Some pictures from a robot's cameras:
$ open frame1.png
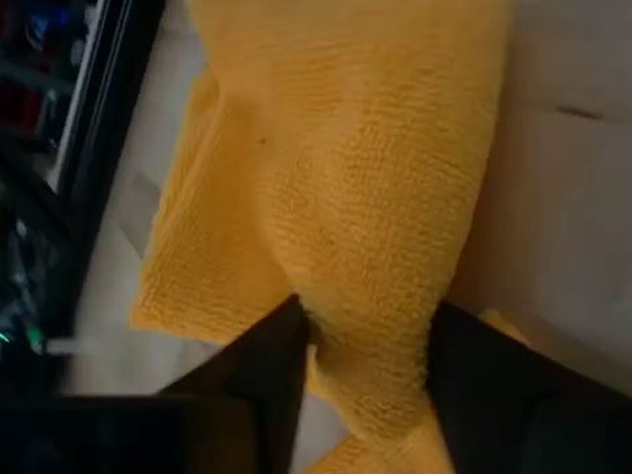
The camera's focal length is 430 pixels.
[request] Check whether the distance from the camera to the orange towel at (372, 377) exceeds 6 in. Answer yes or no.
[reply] no
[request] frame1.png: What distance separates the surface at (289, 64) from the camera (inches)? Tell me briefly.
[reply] The depth is 4.5 in.
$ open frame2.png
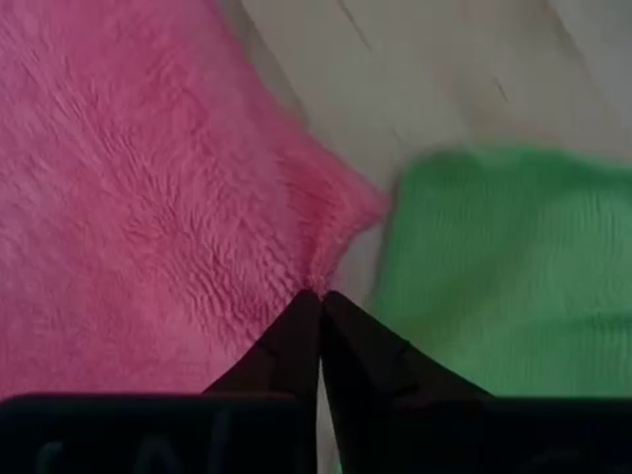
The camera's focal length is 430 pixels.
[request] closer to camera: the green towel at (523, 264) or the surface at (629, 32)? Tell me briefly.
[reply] The green towel at (523, 264), it seems.
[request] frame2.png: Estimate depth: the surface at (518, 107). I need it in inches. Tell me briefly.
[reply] Roughly 5.9 in.
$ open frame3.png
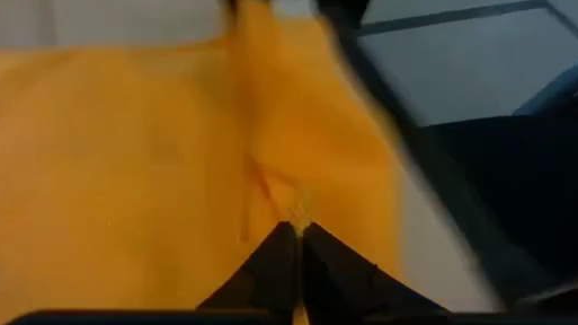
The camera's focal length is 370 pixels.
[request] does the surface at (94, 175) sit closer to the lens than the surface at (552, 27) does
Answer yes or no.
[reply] yes
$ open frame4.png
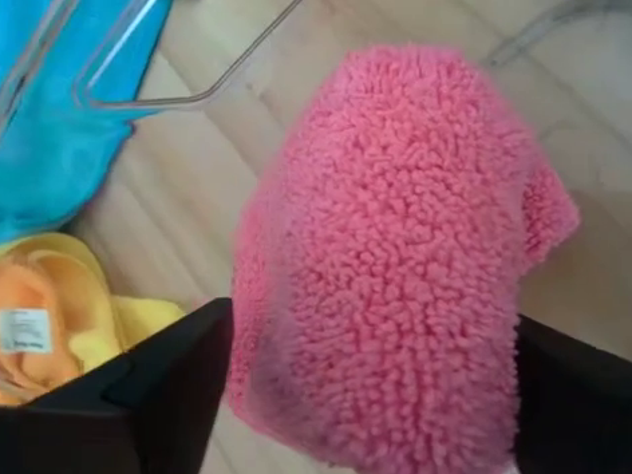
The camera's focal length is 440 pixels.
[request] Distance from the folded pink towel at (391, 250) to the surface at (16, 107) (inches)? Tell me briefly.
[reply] Roughly 10.1 in.
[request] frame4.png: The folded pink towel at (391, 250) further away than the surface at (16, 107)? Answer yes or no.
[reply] no
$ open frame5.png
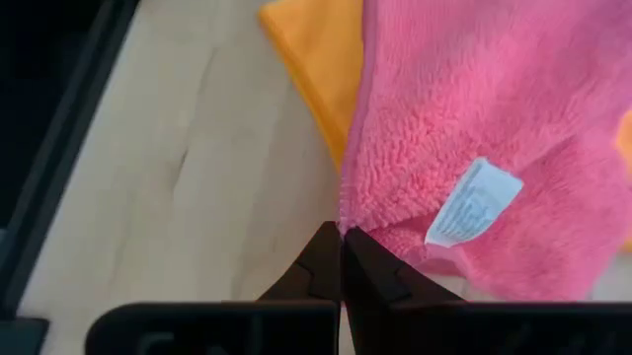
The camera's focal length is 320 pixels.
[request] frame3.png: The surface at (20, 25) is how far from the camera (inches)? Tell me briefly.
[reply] The camera is 7.9 in from the surface at (20, 25).
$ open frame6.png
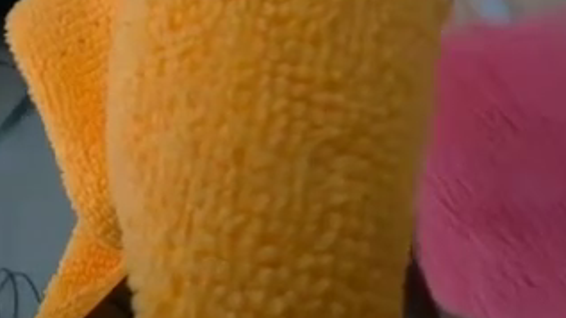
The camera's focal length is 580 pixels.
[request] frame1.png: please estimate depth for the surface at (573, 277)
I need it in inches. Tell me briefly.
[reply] Around 3.4 in.
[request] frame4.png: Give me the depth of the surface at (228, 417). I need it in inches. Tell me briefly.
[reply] Roughly 7.7 in.
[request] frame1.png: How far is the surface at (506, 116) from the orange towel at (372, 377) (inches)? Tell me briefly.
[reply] roughly 2.7 in
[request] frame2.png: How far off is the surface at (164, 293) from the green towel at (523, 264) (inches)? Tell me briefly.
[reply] That's roughly 4.3 in.
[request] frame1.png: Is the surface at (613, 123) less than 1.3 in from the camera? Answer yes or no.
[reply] no
